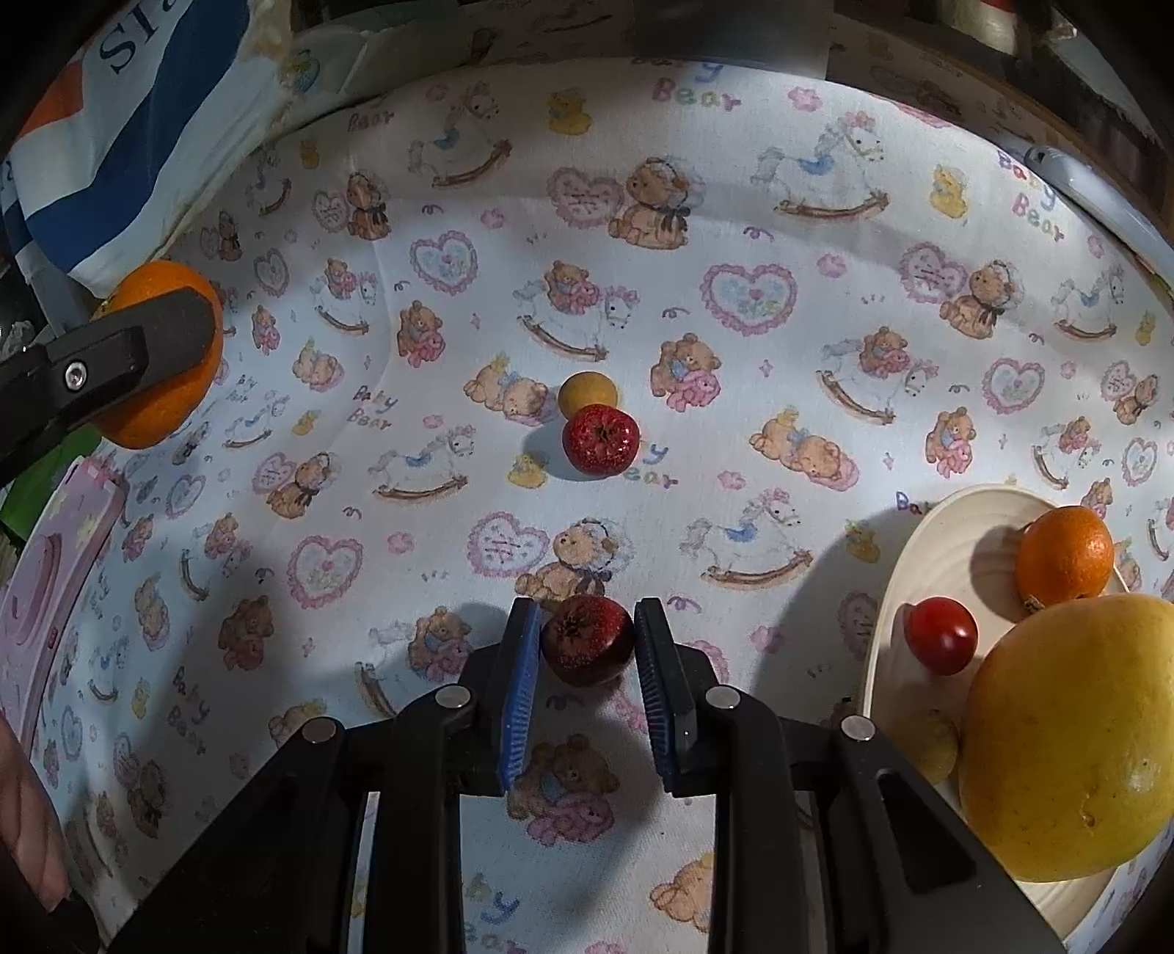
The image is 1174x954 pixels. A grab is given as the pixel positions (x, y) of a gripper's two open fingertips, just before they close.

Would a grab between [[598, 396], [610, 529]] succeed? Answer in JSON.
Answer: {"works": false, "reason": "blocked"}

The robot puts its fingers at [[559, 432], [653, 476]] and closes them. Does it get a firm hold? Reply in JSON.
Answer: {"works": true}

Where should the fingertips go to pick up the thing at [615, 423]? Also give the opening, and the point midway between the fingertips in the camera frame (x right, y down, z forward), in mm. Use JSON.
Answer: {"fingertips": [[546, 433], [665, 481]], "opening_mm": 51, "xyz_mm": [6, -15, 169]}

